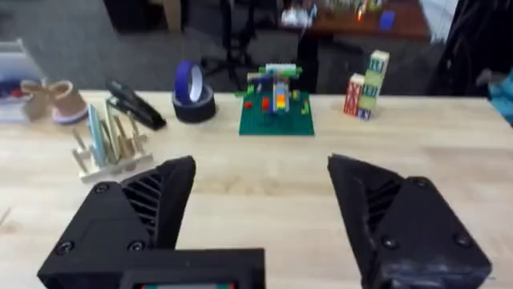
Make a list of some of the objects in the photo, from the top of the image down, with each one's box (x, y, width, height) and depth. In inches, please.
1. black office chair: [188, 0, 81, 90]; 73.9 in
2. white plastic bin: [0, 39, 43, 58]; 26.9 in
3. colorful lego structure: [343, 51, 47, 69]; 24.2 in
4. wooden alphabet block: [367, 51, 23, 25]; 21.9 in
5. blue tape roll: [175, 61, 29, 44]; 23.8 in
6. colorful lego structure: [237, 63, 76, 72]; 22.8 in
7. wooden alphabet block: [365, 70, 17, 17]; 23.0 in
8. wooden alphabet block: [343, 74, 22, 42]; 24.3 in
9. black stapler: [107, 79, 60, 51]; 25.5 in
10. wooden alphabet block: [362, 83, 17, 15]; 23.7 in
11. black tape roll: [172, 85, 44, 38]; 25.0 in
12. green lego baseplate: [239, 92, 75, 44]; 25.4 in
13. wooden alphabet block: [358, 96, 19, 14]; 24.5 in
14. wooden alphabet block: [357, 108, 14, 12]; 25.4 in

